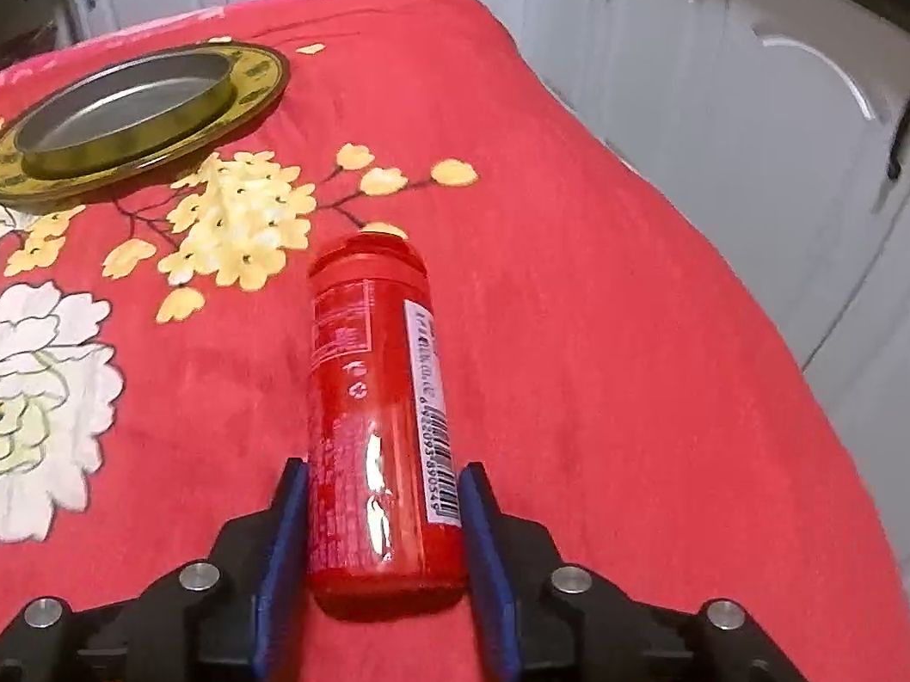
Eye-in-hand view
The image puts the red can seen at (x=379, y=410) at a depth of 4.5 inches.
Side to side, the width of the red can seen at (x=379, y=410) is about 1.2 inches.
